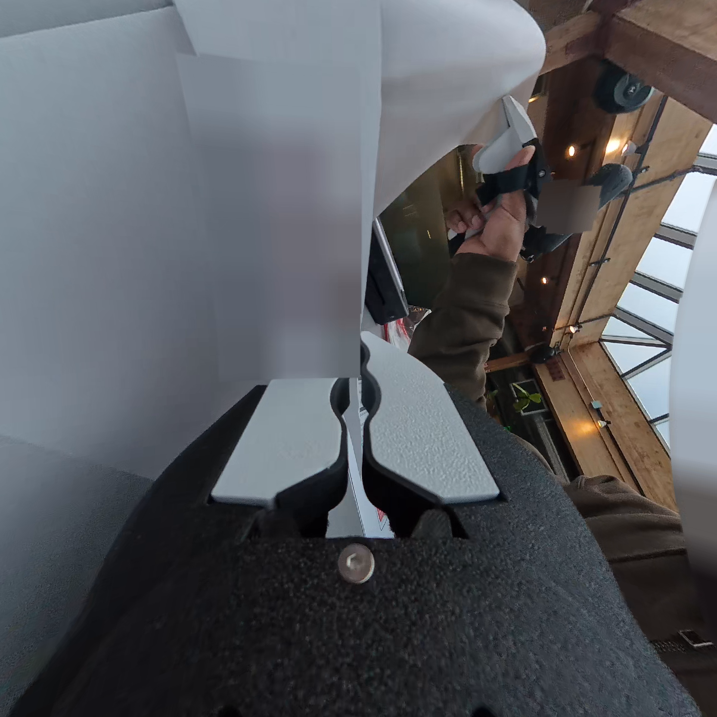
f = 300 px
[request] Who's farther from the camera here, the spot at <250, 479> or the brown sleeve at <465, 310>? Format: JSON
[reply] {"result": "brown sleeve at <465, 310>"}
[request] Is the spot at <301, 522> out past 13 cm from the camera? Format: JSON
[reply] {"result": false}
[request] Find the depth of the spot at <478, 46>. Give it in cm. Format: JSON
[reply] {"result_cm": 25.0}
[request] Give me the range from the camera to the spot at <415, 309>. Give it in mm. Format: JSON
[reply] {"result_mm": 658}
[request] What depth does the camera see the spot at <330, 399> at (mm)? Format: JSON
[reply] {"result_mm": 90}
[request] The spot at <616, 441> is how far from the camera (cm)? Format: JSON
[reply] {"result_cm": 483.6}
